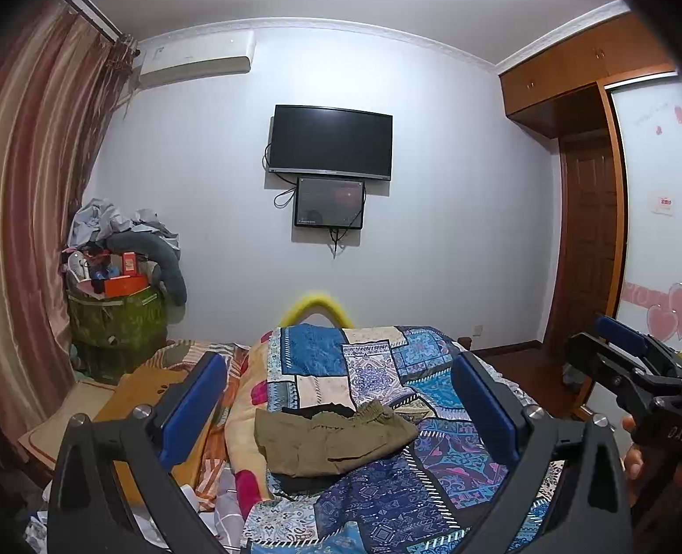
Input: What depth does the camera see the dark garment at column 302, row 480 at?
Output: 1.3 feet
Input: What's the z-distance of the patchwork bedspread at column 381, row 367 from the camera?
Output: 2.8 feet
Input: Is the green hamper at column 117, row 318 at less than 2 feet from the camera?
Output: No
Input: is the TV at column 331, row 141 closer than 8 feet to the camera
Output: Yes
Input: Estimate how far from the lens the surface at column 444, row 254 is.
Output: 5.8 feet
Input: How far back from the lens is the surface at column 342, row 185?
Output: 5.0 feet
